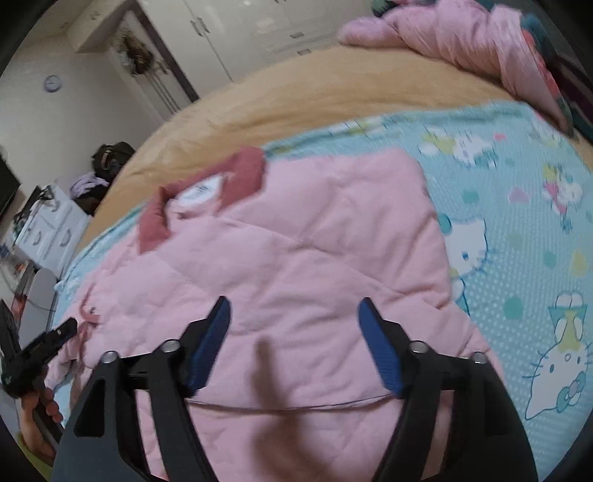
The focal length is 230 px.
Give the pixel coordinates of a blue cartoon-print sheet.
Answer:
(526, 237)

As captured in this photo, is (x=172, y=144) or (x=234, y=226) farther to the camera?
(x=172, y=144)

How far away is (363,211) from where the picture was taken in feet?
0.503

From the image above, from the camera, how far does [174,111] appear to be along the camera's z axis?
7.555 ft

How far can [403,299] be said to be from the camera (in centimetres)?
13.1

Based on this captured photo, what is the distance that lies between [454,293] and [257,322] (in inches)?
5.92

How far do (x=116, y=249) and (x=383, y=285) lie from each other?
43.6 centimetres

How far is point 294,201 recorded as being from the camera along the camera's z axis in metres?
0.180

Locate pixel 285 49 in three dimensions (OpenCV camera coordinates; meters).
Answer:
(-0.093, -1.895, 1.625)

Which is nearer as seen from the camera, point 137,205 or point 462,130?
point 462,130

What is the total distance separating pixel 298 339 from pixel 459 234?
0.543 feet

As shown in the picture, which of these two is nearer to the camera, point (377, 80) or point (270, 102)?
point (377, 80)

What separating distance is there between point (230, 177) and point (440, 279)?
0.265 m

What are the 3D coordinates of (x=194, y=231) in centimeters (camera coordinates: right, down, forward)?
(-9.8, -1.2, 20.7)

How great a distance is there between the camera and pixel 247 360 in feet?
0.424

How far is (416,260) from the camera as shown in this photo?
0.136 m

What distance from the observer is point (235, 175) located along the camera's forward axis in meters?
0.281

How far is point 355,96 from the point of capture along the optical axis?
1.310 feet

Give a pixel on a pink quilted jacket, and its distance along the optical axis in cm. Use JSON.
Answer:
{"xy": [315, 241], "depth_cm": 15.9}
